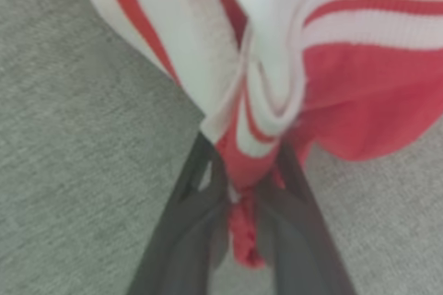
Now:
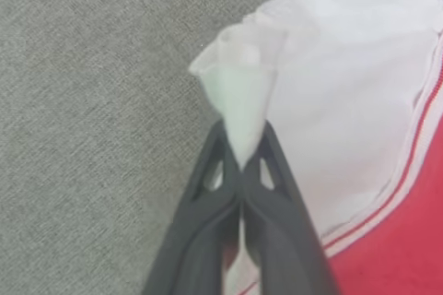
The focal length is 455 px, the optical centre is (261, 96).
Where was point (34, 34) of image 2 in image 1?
out of view
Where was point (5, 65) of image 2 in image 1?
out of view
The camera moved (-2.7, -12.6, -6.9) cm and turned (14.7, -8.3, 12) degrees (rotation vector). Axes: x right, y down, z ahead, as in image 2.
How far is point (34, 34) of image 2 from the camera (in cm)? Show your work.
In image 1: out of view, so can't triangulate
Depth ~ 21.4 cm
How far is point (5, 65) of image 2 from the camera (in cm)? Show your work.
In image 1: out of view, so can't triangulate
Depth ~ 21.2 cm
